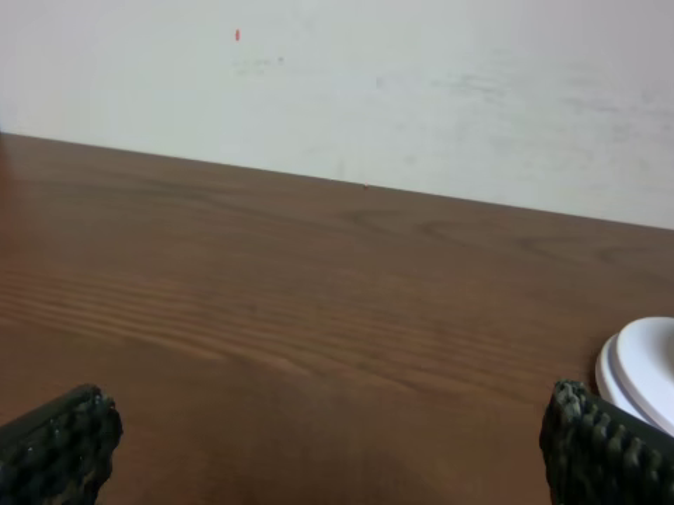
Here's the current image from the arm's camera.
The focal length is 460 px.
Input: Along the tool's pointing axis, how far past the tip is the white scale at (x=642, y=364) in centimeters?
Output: 17.5
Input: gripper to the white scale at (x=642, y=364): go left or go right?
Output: right
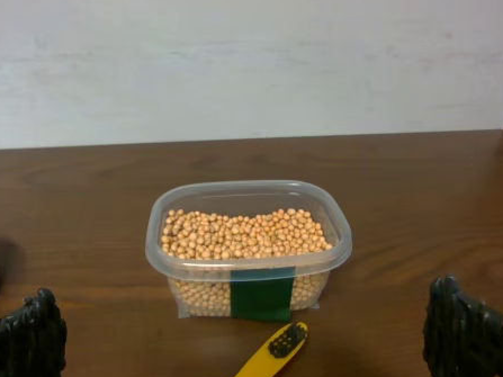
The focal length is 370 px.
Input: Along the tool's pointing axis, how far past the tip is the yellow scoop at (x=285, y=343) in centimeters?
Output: 12.7
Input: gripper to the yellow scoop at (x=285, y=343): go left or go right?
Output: right
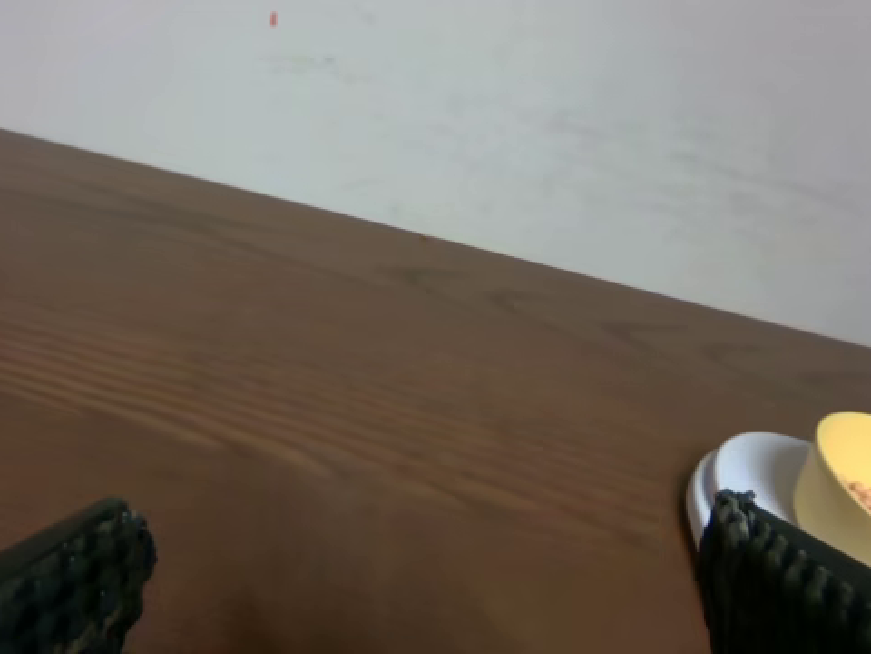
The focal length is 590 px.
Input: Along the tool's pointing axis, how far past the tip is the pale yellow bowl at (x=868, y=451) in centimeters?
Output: 20.1
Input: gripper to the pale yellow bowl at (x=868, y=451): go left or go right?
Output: right
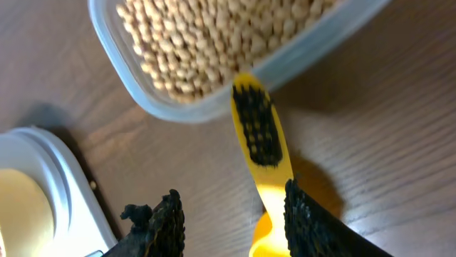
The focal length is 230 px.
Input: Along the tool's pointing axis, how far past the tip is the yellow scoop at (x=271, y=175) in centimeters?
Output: 2.2
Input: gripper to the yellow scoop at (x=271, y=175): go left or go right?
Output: right
